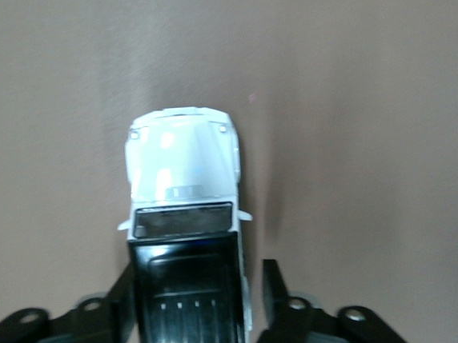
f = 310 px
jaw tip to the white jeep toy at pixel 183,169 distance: 59 millimetres
